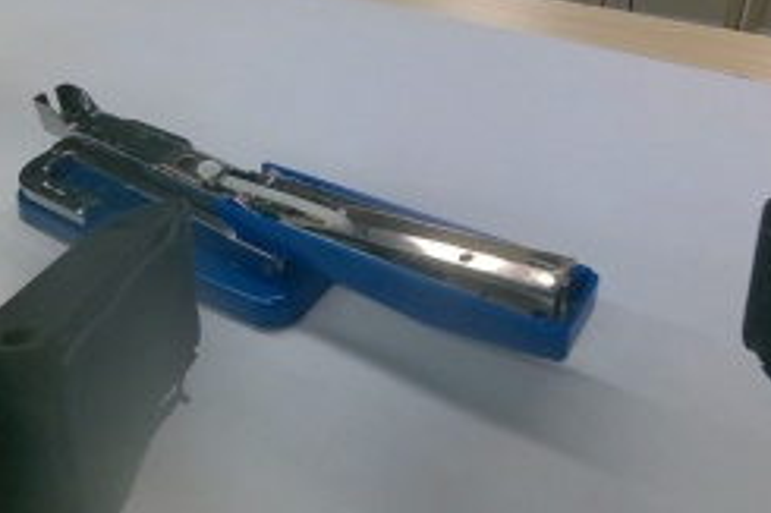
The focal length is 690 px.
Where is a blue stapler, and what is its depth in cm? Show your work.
Position in the image: (294, 234)
Opposite edges: (271, 325), (322, 179)
Size in the image = √((322 - 271)² + (325 - 179)²) = 155 px
Physical size ≈ 4.7 cm
Depth = focal length × physical size / size in the image = 690 × 4.7 / 155 = 20.9 cm
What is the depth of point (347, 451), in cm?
17.3
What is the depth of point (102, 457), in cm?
7.0
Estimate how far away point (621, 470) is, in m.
0.165
